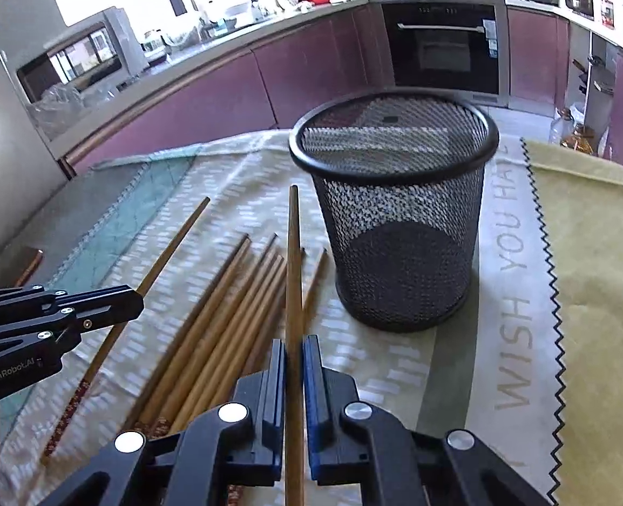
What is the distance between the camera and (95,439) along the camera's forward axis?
0.148 meters

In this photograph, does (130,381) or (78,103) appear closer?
(130,381)

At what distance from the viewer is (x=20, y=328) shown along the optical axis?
10.6 centimetres

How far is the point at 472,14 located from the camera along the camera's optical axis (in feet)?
4.815

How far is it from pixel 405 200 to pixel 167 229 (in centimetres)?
23.9

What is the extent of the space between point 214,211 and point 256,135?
0.386ft

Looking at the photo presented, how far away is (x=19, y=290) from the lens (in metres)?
0.145

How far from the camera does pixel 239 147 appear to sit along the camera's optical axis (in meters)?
0.337

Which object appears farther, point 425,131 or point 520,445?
point 425,131

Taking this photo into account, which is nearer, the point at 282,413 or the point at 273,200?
the point at 282,413

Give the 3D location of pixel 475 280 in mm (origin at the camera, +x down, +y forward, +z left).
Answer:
(15, 177, -96)

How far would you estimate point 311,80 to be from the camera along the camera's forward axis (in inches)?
51.74

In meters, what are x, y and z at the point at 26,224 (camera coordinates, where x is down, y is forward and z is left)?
(-0.055, 0.400, 0.473)

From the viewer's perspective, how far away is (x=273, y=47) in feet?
3.421

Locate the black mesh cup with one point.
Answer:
(397, 213)

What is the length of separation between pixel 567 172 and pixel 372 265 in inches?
8.61

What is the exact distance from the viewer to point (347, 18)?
151.8 cm

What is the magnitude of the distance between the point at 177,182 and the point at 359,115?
247 mm
